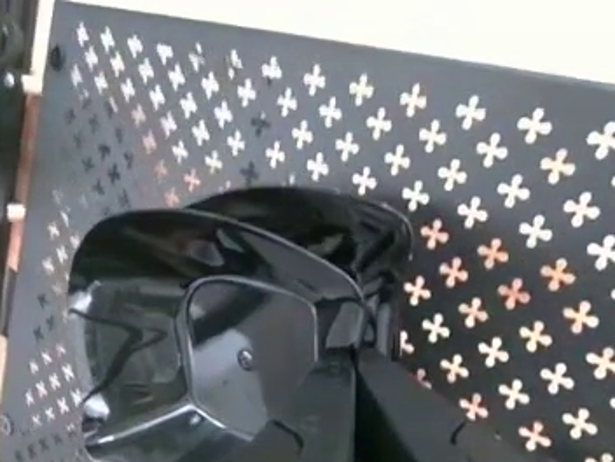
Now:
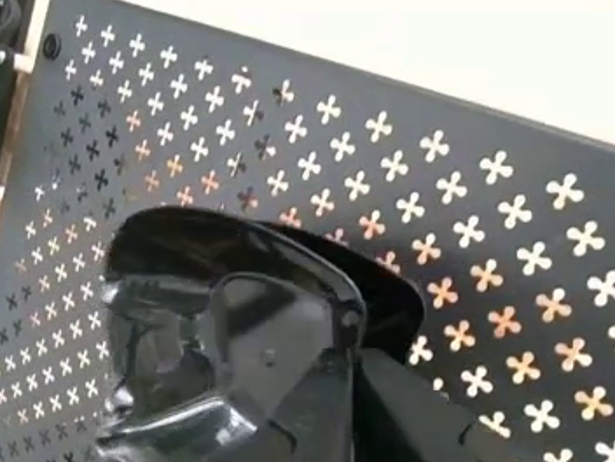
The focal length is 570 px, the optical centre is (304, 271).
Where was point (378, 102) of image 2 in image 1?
[359, 66]
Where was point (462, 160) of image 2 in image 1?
[439, 110]
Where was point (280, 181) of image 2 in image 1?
[277, 151]
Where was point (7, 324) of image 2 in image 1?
[41, 322]
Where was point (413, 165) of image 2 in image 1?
[396, 121]
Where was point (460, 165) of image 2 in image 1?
[438, 115]
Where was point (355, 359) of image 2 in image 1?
on the gripper
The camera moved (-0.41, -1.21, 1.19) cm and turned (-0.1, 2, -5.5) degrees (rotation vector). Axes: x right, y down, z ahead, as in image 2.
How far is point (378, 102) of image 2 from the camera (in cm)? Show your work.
Same point in image 1: (359, 66)
Lens distortion: small
With the camera's turn undone = (359, 66) rotated by (0.1, -2, 5.5) degrees = (358, 71)
Parallax in y = 71 − 102 = -31 px
Pixels from centre = 71 − 271 = -200 px
Depth = (focal length × move down − pixels from centre × move ahead) ÷ parallax = (570 × (-1.21) − (-200) × 1.19) ÷ (-31) = (-689.7 − (-238)) ÷ (-31) = -451.7 ÷ (-31) = 14.6 cm
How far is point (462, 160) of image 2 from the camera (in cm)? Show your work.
Same point in image 1: (439, 110)
Lens distortion: small
With the camera's turn undone = (439, 110) rotated by (0.1, -2, 5.5) degrees = (433, 123)
Parallax in y = 123 − 160 = -37 px
Pixels from centre = 123 − 271 = -148 px
Depth = (focal length × move down − pixels from centre × move ahead) ÷ parallax = (570 × (-1.21) − (-148) × 1.19) ÷ (-37) = (-689.7 − (-176.12)) ÷ (-37) = -513.58 ÷ (-37) = 13.9 cm
